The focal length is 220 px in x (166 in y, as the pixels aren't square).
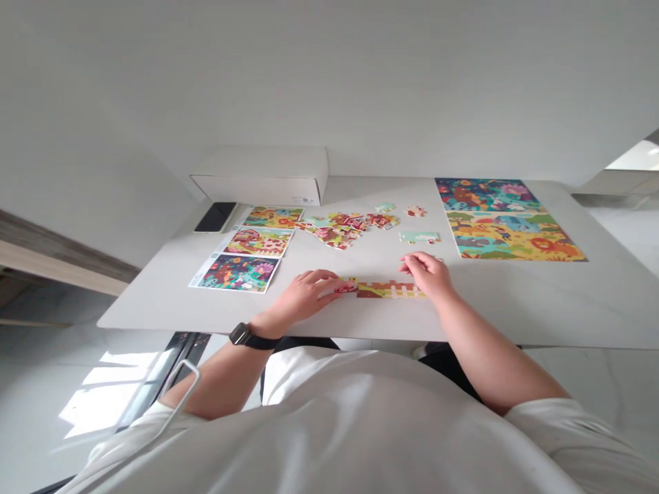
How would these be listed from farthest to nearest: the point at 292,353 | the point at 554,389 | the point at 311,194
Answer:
the point at 311,194 → the point at 292,353 → the point at 554,389

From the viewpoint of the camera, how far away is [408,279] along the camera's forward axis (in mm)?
481

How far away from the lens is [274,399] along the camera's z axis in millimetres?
440

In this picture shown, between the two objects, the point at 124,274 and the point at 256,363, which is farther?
the point at 124,274

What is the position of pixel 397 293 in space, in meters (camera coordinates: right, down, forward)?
(0.153, 0.137, 0.463)

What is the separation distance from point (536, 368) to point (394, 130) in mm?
896

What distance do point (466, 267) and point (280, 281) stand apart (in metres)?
0.455

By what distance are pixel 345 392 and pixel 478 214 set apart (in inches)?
26.90

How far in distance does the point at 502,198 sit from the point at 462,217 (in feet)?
0.684

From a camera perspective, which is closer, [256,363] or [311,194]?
[256,363]

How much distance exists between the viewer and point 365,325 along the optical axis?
1.437 feet

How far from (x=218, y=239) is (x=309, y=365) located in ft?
1.592

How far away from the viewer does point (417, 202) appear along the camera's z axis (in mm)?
685

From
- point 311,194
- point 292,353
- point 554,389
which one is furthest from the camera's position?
point 311,194

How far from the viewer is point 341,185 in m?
0.741

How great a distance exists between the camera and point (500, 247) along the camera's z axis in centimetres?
53.3

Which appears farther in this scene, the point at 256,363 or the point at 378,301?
the point at 378,301

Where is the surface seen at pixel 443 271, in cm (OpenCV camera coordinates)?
(22.3, 6.4, 39.8)

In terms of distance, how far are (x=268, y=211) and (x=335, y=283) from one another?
413 mm

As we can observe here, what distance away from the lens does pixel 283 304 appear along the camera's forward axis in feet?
1.274

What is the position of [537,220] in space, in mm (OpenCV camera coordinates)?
(634, -107, 596)

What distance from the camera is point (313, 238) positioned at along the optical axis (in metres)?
0.600

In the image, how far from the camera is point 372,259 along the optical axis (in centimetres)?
53.3
